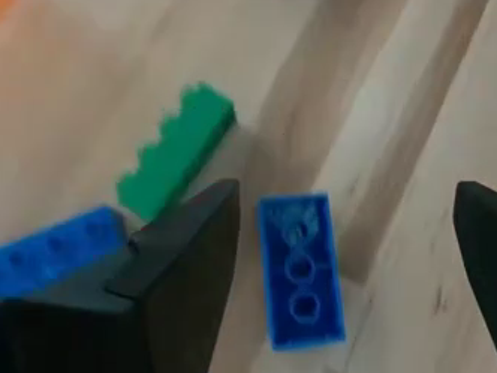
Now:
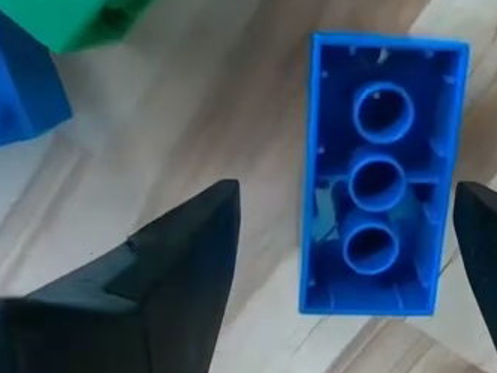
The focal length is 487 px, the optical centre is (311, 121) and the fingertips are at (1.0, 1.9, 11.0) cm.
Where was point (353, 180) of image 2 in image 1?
[289, 269]
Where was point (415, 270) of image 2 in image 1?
[331, 318]
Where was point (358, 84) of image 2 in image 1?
[283, 220]
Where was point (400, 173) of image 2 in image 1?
[311, 262]
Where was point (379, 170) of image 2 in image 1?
[303, 263]
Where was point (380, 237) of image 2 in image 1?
[309, 303]
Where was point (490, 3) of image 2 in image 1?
[342, 179]
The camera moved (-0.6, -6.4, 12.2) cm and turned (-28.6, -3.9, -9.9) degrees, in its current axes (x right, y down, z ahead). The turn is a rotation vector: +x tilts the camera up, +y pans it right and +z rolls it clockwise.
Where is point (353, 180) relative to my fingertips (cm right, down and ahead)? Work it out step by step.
In image 1: (289, 269)
Lens distortion: small
Corrected for the turn = (289, 269) rotated by (28.6, 3.9, 9.9) degrees = (319, 18)
Parallax in y = 18 - 180 = -162 px
Pixels from centre = 18 - 121 = -103 px
Depth = (focal length * move down - pixels from centre * move ahead) / parallax = (487 * (-6.4) - (-103) * 12.2) / (-162) = (-3116.8 - (-1256.6)) / (-162) = -1860.2 / (-162) = 11.5 cm
Right of the camera = (x - centre x) * depth / focal length = (353 - 311) * 11.5 / 487 = 1.0 cm
Down from the camera = (y - centre y) * depth / focal length = (180 - 121) * 11.5 / 487 = 1.4 cm
Offset = (right, down, depth) - fingertips = (1.0, 1.4, 11.5) - (1.0, 1.9, 11.0) = (0.0, -0.5, 0.5) cm
Between the fingers? maybe
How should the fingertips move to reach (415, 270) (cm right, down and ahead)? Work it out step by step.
In image 1: (331, 318)
Lens distortion: small
Corrected for the turn = (331, 318) rotated by (28.6, 3.9, 9.9) degrees = (351, 69)
Parallax in y = 69 - 270 = -201 px
Pixels from centre = 69 - 121 = -52 px
Depth = (focal length * move down - pixels from centre * move ahead) / parallax = (487 * (-6.4) - (-52) * 12.2) / (-201) = (-3116.8 - (-634.4)) / (-201) = -2482.4 / (-201) = 12.4 cm
Right of the camera = (x - centre x) * depth / focal length = (415 - 311) * 12.4 / 487 = 2.6 cm
Down from the camera = (y - centre y) * depth / focal length = (270 - 121) * 12.4 / 487 = 3.8 cm
Offset = (right, down, depth) - fingertips = (2.6, 3.8, 12.4) - (1.0, 1.9, 11.0) = (1.6, 1.9, 1.4) cm
Between the fingers? no
